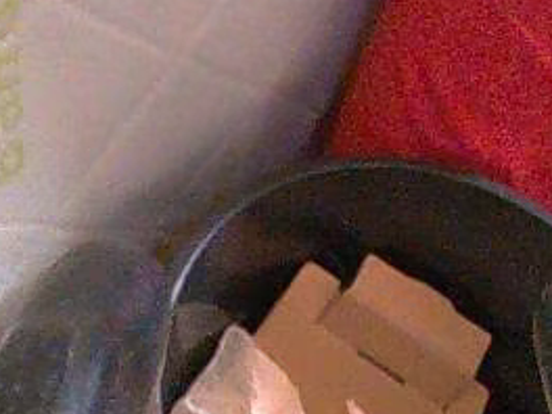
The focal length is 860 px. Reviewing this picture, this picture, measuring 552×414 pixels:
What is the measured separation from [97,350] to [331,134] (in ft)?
1.66

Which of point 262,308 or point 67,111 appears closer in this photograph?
point 67,111

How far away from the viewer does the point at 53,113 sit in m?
0.36

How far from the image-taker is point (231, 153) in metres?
0.54

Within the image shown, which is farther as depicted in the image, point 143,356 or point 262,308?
point 262,308

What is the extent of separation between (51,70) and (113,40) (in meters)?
0.03

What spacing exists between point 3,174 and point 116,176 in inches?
3.31

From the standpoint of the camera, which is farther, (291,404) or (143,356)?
(291,404)

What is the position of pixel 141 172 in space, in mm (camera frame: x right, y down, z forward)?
(-73, -19, 458)

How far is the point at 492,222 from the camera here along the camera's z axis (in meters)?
0.52

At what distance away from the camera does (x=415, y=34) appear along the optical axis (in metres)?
0.47

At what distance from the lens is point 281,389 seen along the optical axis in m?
0.52

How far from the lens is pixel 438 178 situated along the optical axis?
0.50 metres

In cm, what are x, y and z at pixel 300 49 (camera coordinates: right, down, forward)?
(1.4, -9.2, 49.4)

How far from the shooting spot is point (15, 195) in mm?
380

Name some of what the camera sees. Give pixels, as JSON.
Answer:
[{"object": "bin", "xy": [458, 237]}]

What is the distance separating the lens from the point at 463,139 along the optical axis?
0.50 metres

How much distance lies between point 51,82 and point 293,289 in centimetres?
24.5
